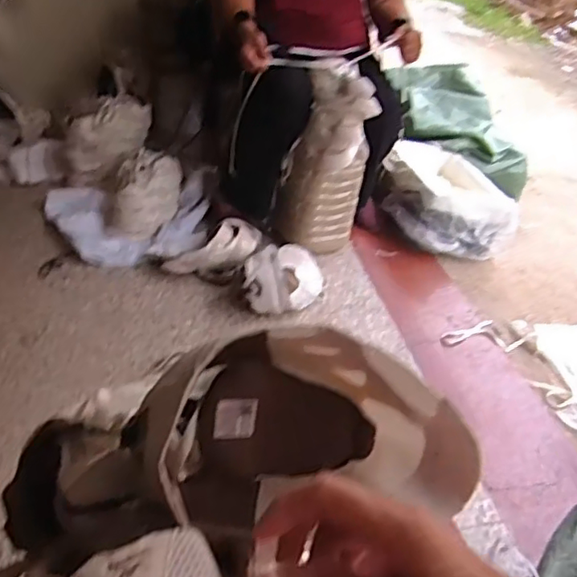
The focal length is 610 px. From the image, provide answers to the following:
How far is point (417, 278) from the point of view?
156.5cm

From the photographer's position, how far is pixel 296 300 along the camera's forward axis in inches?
54.80

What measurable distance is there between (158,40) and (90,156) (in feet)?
1.554

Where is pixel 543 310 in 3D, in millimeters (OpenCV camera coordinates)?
(687, 59, 1651)

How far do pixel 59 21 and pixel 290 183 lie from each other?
937mm

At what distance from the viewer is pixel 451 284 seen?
5.172ft

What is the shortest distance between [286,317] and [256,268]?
0.444 ft

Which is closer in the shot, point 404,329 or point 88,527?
point 88,527

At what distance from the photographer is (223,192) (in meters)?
1.574

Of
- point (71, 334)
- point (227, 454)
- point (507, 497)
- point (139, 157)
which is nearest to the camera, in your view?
point (227, 454)

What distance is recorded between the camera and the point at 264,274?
1.293 meters

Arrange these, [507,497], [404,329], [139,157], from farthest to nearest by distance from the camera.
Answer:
[139,157]
[404,329]
[507,497]

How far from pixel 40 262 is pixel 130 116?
0.487 meters

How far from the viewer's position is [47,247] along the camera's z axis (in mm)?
1455

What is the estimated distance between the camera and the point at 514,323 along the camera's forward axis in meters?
1.489

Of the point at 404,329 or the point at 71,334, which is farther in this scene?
the point at 404,329

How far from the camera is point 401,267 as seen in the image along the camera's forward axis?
5.173ft

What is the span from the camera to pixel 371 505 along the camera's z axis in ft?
0.968

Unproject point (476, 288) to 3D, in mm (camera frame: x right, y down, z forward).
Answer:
(489, -1, 1591)

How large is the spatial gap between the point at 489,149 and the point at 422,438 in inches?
67.53

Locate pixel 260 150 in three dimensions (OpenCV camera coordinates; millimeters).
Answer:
(-68, -340, 1514)

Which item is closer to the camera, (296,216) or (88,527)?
(88,527)

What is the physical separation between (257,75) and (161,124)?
688 millimetres
